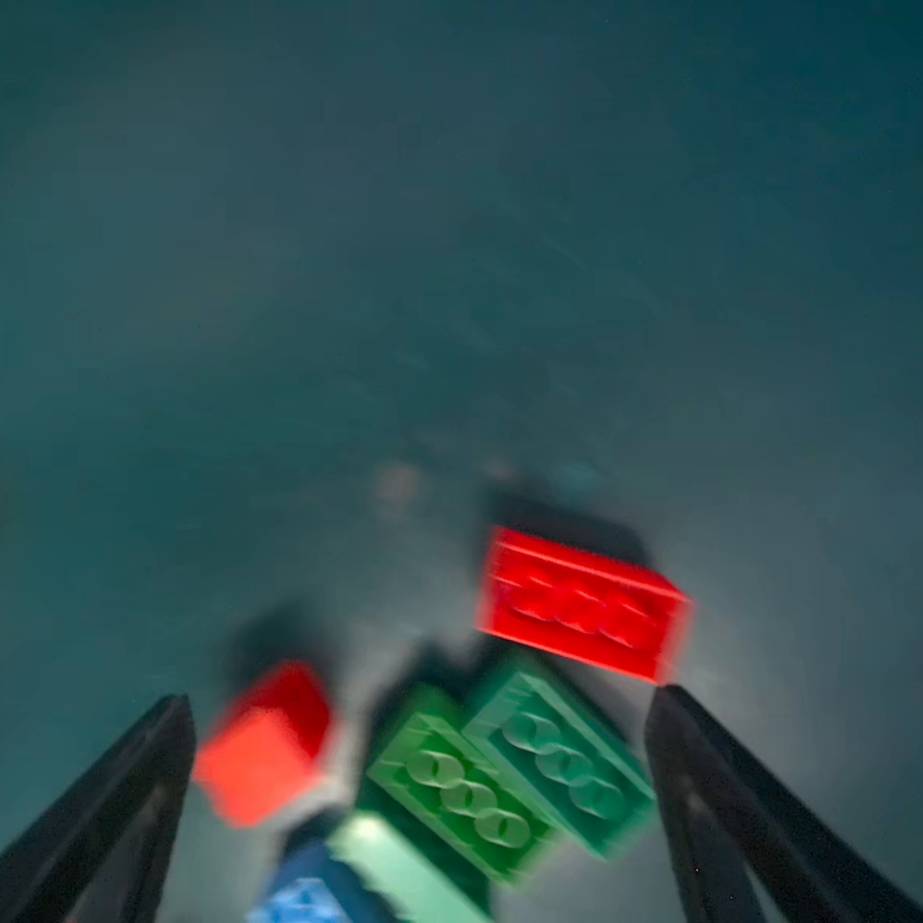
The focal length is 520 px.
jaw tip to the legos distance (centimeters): 11.4
